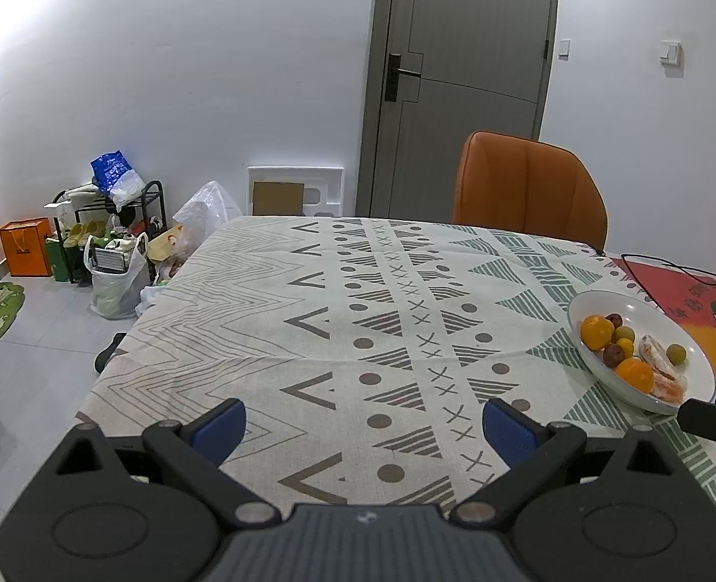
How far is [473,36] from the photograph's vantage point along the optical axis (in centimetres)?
139.0

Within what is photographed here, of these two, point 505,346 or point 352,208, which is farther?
point 352,208

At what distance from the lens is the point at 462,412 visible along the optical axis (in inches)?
10.92

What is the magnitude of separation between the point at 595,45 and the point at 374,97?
102.2cm

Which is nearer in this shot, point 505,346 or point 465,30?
point 505,346

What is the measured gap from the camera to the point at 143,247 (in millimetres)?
1471

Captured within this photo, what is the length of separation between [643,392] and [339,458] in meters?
0.258

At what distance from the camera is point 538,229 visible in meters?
0.893

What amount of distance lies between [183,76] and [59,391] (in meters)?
1.447

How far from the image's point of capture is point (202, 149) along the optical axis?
1604 millimetres

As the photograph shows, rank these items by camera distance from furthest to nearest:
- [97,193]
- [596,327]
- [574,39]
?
1. [97,193]
2. [574,39]
3. [596,327]

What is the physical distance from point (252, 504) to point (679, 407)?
356 millimetres

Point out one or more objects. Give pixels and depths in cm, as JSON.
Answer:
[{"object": "rack", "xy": [163, 204], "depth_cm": 168.8}]

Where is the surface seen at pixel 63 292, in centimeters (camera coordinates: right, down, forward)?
(-160.7, -1.9, 159.1)

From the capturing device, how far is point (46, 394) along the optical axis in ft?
3.396

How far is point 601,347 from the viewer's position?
33.3 centimetres

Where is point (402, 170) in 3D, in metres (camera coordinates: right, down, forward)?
(0.207, -0.574, 1.720)

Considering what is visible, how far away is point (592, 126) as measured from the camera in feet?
3.985
